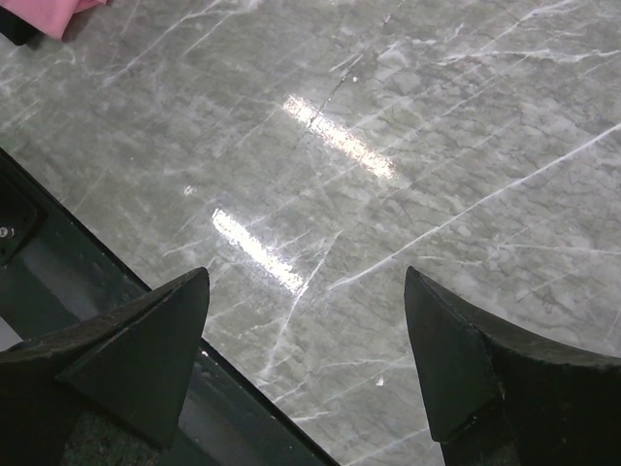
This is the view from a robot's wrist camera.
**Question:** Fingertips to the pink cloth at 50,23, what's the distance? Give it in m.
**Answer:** 0.40 m.

